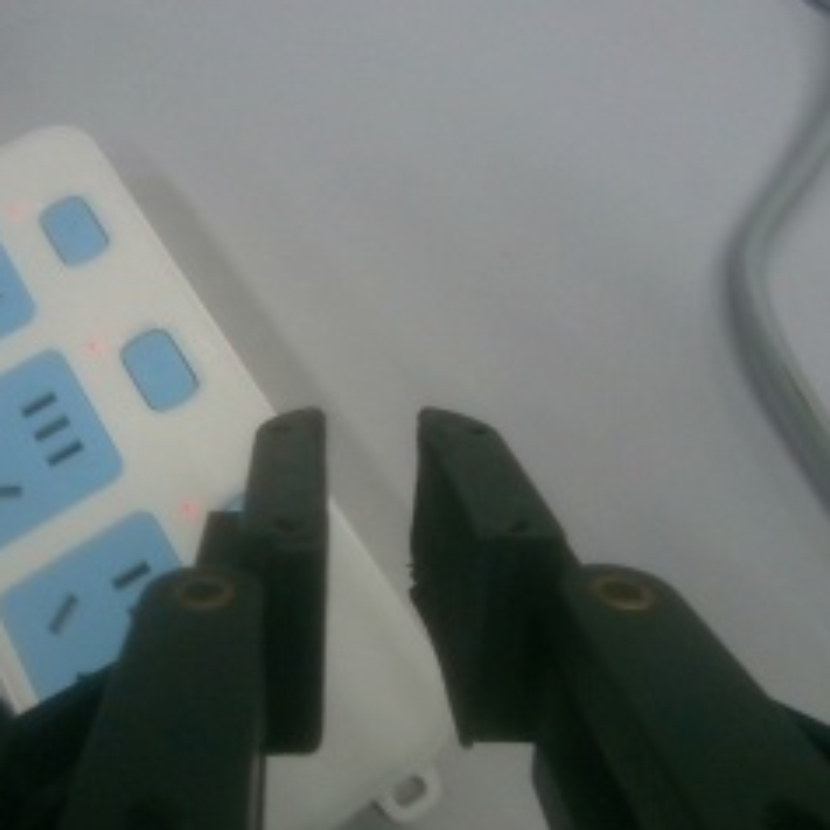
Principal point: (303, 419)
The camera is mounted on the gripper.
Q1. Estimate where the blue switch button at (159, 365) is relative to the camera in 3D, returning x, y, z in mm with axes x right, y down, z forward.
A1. [-30, -11, 161]

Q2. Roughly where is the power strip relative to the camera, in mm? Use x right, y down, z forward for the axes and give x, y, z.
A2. [-47, -2, 158]

